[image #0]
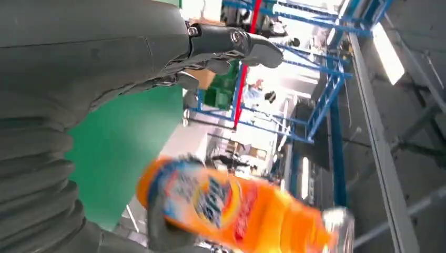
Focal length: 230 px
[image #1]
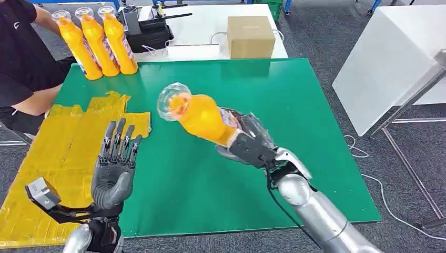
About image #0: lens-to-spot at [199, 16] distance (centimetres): 84.4
